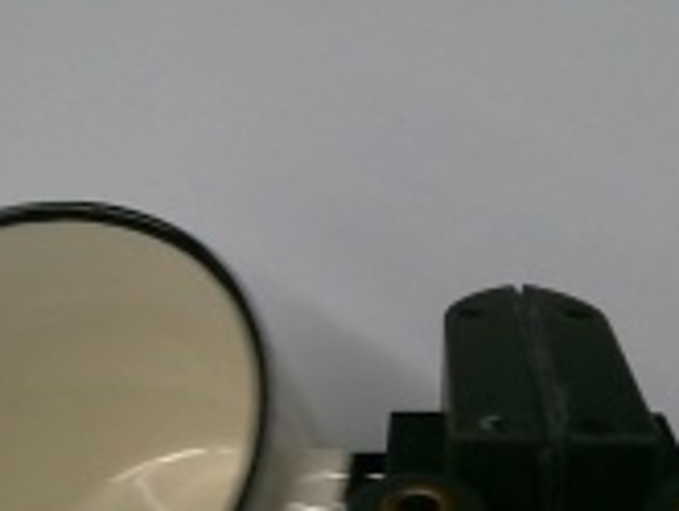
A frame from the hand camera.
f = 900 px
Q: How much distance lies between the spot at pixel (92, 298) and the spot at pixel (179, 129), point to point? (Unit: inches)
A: That's roughly 5.7 in.
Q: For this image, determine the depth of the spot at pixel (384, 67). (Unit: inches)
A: Maybe 11.8 in.
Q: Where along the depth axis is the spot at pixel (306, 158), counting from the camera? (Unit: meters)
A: Roughly 0.284 m from the viewpoint.
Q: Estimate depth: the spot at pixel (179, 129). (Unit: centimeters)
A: That's 30.4 cm.
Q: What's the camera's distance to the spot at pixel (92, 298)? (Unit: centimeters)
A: 16.8 cm, roughly.
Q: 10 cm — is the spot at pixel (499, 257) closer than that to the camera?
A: No.
